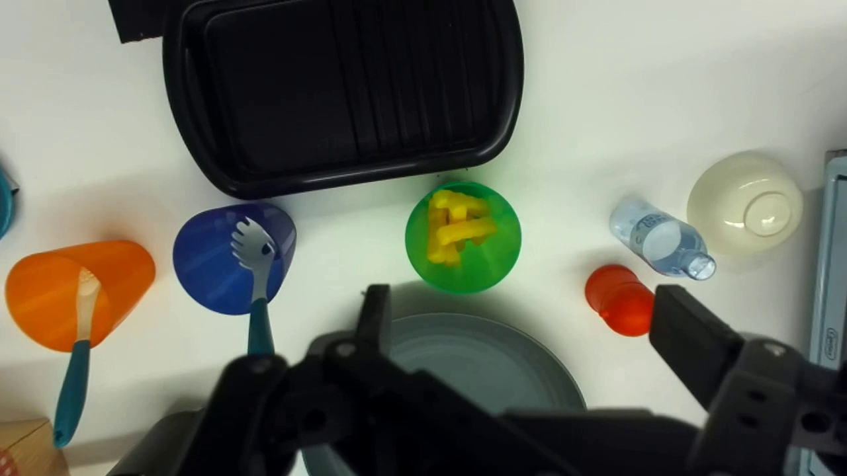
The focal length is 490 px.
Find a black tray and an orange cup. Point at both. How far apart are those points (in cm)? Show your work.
Black tray: at (344, 93), depth ≈ 37.4 cm
Orange cup: at (116, 285), depth ≈ 36.0 cm
Difference across the image ≈ 22.2 cm
Depth difference = 37.4 − 36.0 = 1.4 cm
Total distance = √(difference across the image² + depth difference²) = √(22.2² + 1.4²) = 22.2 cm
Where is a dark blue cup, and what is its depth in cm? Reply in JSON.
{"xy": [208, 268], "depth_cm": 37.0}
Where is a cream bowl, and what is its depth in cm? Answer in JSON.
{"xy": [744, 201], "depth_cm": 35.8}
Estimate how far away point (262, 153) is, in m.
0.390
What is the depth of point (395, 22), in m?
0.359
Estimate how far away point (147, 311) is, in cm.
43.6
